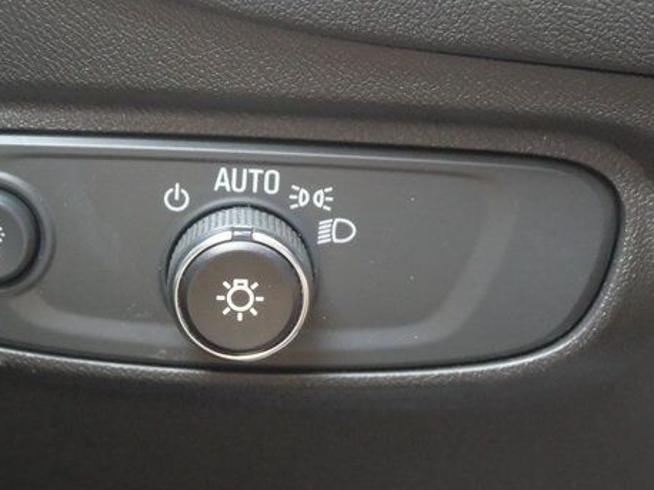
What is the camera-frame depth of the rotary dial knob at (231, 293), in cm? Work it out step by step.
Edge pixels: (241, 205), (242, 363)
True span across the line of sight: about 3.5 cm
Apparent span = sqrt((242 - 241)^2 + (363 - 205)^2) = 158 px
Focal length: about 1430 px
Distance from the camera = focal length * true span / apparent span = 1430 * 3.5 / 158 = 31.7 cm
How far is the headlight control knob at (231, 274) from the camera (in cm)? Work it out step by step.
Edge pixels: (240, 206), (240, 362)
True span across the line of sight: about 3.5 cm
Apparent span = 362 - 206 = 156 px
Distance from the camera = focal length * true span / apparent span = 1430 * 3.5 / 156 = 32.1 cm
